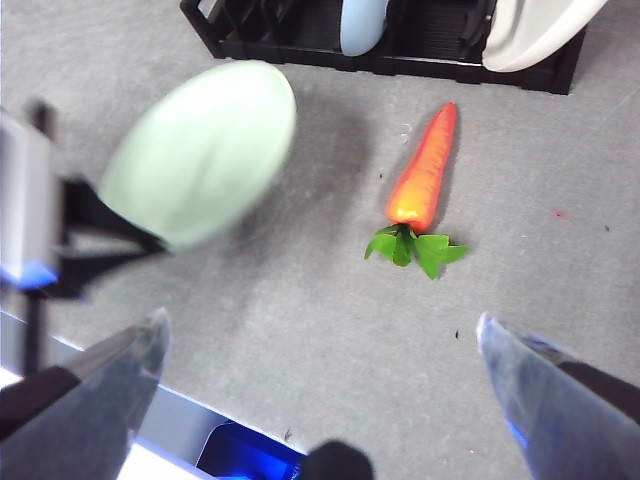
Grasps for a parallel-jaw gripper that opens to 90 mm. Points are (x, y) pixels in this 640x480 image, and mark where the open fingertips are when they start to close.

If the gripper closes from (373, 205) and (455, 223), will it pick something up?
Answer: Yes

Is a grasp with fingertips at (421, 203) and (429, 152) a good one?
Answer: No

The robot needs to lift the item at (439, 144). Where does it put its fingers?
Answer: [[394, 175], [454, 193]]

